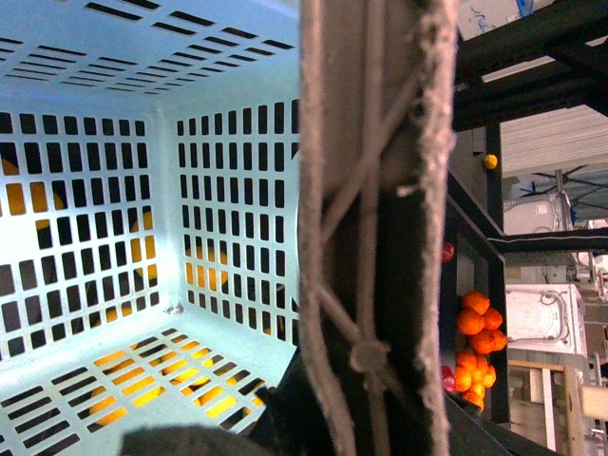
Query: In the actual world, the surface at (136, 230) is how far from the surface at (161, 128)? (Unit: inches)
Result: Estimated: 3.6 in.
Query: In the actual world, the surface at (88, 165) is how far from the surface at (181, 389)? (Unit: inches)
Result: Estimated: 7.2 in.
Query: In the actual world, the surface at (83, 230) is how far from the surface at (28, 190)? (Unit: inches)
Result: Estimated: 1.9 in.
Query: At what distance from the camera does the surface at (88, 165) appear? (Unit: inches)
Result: Roughly 11.3 in from the viewpoint.
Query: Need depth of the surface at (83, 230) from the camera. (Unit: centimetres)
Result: Estimated at 29.3 cm.
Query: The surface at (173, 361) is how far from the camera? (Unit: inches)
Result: Roughly 12.2 in.
